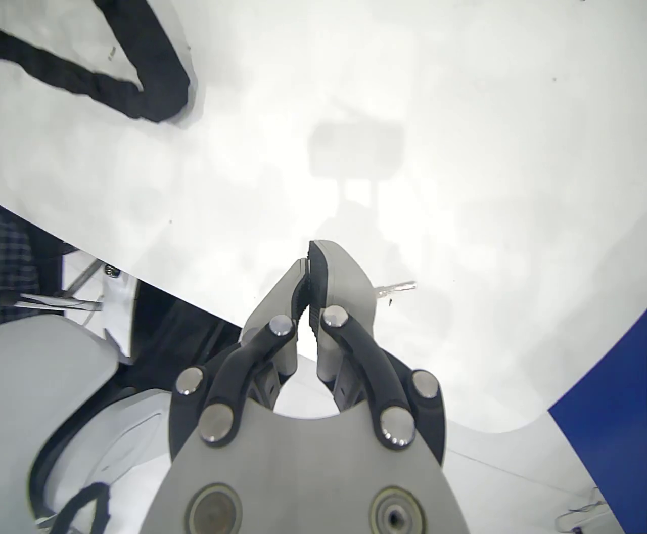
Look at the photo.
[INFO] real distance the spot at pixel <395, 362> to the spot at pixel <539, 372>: 254 millimetres
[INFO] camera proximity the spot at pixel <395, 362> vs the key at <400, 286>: the spot at pixel <395, 362>
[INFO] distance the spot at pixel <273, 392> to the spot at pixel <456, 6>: 250 millimetres
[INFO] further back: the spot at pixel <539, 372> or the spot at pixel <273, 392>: the spot at pixel <539, 372>
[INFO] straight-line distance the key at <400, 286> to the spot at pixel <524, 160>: 136 millimetres
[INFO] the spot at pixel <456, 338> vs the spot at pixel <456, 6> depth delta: 80 millimetres
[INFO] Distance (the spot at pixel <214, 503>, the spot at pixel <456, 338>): 238 millimetres
